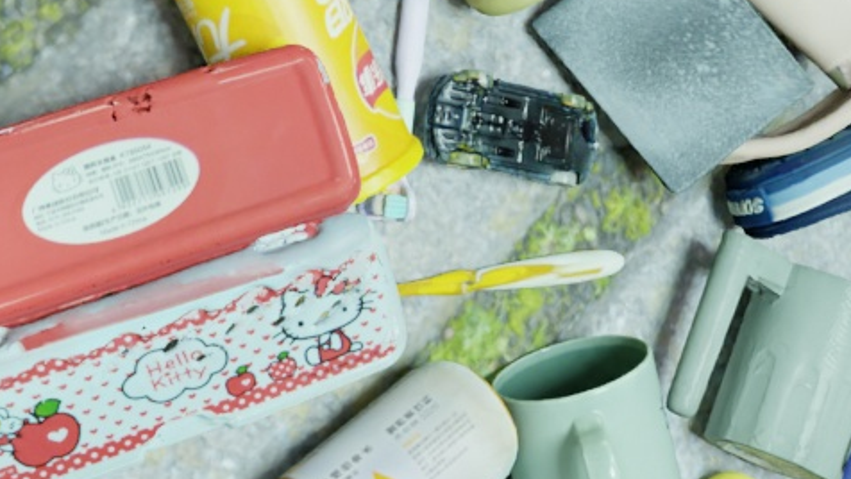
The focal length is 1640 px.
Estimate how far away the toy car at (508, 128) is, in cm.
82.6
